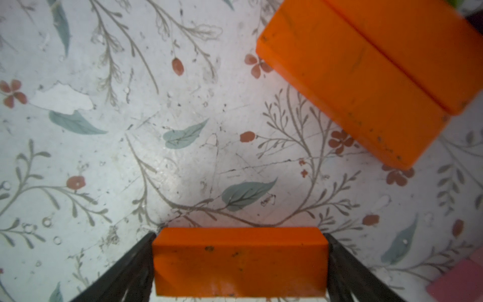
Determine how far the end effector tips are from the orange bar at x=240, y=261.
roughly 1.2 cm
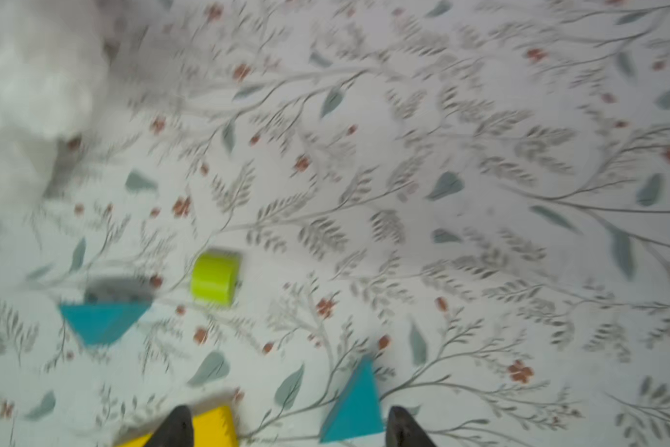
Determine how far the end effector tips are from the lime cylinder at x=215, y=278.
roughly 15.8 cm
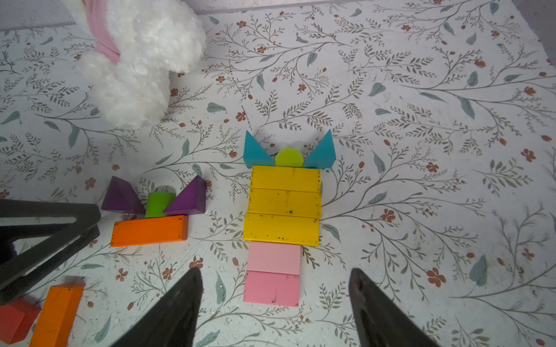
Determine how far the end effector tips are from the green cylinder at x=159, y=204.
roughly 21.6 cm
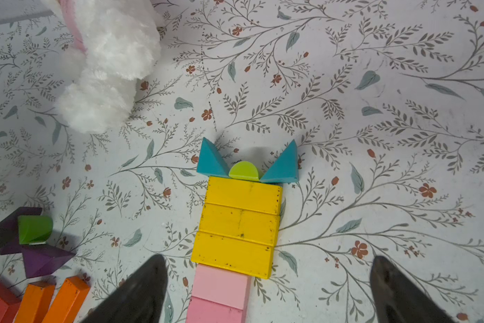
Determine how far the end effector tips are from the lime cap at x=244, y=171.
roughly 17.1 cm
